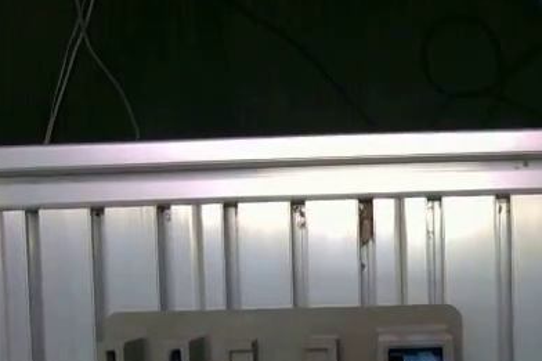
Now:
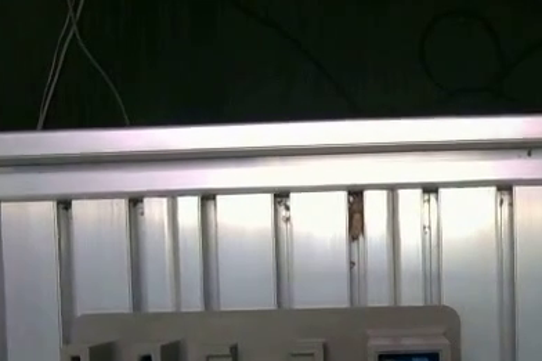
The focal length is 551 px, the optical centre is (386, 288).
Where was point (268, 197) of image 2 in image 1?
[285, 204]
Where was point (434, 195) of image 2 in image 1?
[438, 203]
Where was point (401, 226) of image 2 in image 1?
[408, 231]
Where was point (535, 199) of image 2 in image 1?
[531, 207]
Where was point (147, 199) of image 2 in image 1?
[173, 207]
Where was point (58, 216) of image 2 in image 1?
[92, 222]
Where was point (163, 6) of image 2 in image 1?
[171, 12]
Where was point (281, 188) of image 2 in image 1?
[297, 197]
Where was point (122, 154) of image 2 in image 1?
[151, 165]
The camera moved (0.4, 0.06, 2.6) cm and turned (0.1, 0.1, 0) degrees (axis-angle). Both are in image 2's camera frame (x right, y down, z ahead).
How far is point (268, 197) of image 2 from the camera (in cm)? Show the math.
Same point in image 1: (285, 204)
Lens distortion: small
With the camera's turn undone = (285, 204) rotated by (-0.1, -0.1, 0) degrees = (284, 205)
Parallax in x = 284 - 268 = 16 px
Pixels from centre = 284 - 386 = -102 px
Depth = (focal length · move right - pixels from centre · move ahead) / parallax = (551 · 0.4 - (-102) · 2.6) / 16 = (220.4 - (-265.2)) / 16 = 485.6 / 16 = 30.4 cm
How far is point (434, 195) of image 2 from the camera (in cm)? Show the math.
Same point in image 1: (438, 203)
Lens distortion: small
With the camera's turn undone = (438, 203) rotated by (-0.1, -0.1, 0) degrees = (437, 204)
Parallax in y = 204 - 195 = 9 px, too small to triangulate
Estimated depth ≈ 29.9 cm
